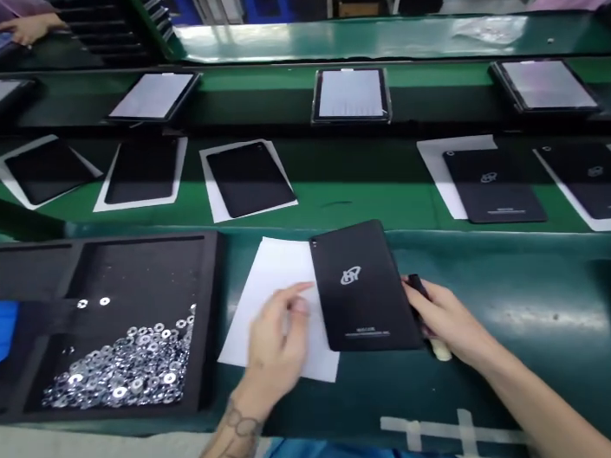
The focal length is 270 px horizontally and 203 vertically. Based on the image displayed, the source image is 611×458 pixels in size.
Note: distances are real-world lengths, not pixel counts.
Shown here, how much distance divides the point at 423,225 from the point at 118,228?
519mm

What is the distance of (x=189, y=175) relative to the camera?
0.541 m

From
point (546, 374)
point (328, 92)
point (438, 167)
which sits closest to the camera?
point (546, 374)

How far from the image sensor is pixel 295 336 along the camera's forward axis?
0.984 ft

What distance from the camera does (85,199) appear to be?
0.545 m

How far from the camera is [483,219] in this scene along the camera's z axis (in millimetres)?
441

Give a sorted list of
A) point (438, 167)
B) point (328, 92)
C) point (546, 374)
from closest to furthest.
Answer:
point (546, 374), point (438, 167), point (328, 92)

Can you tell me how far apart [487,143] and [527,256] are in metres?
0.304

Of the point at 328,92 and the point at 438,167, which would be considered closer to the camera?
the point at 438,167

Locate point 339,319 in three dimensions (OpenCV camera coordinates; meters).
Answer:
(0.045, 0.158, 0.366)

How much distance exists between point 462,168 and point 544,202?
6.05 inches

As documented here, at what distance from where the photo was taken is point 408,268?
0.395m

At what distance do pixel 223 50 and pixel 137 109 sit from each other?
3.774ft

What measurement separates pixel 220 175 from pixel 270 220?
17.3 cm

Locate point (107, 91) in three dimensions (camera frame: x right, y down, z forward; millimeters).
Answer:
(-488, -454, 664)

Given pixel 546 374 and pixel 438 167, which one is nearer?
pixel 546 374

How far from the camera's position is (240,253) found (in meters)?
0.439

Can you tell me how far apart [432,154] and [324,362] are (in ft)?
1.639

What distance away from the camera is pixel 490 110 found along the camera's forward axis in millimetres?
523

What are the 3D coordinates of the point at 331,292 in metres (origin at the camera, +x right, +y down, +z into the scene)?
(0.037, 0.116, 0.381)

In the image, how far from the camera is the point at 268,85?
61.8 centimetres

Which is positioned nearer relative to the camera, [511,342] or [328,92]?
[511,342]

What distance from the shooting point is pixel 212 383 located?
14.60 inches
